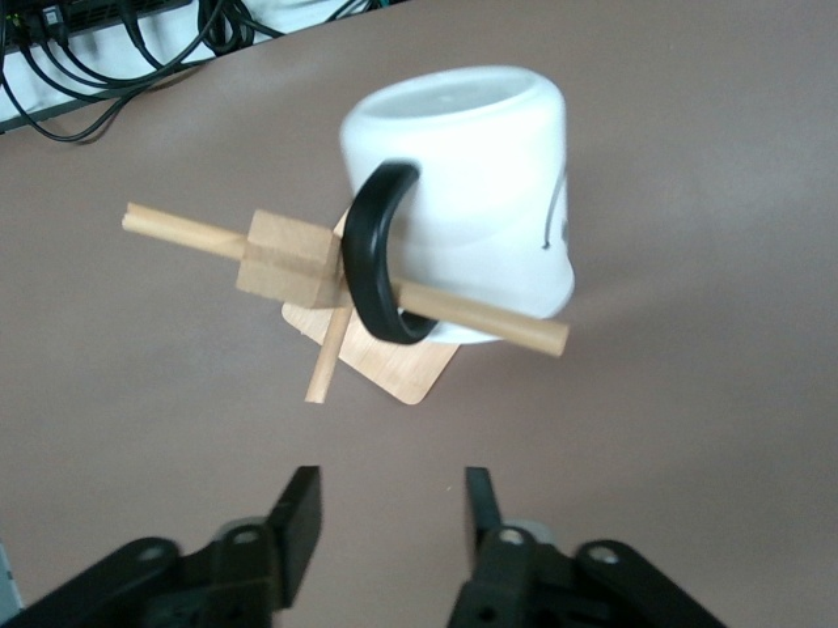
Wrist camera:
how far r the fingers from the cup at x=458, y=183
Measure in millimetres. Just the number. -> 110
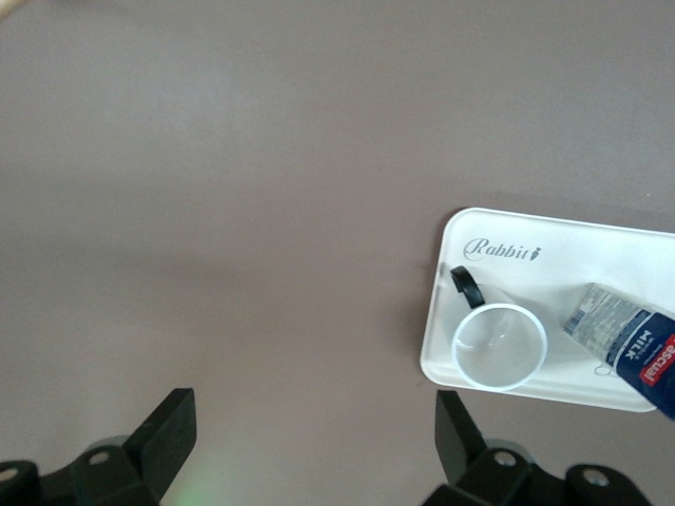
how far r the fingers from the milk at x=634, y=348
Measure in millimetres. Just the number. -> 349
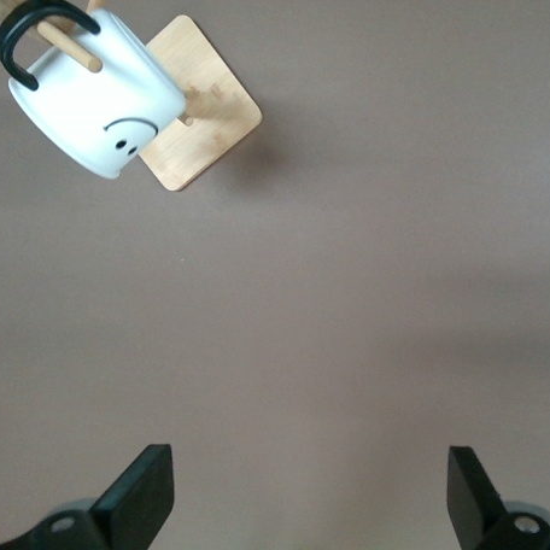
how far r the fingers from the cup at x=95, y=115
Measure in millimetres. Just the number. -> 279
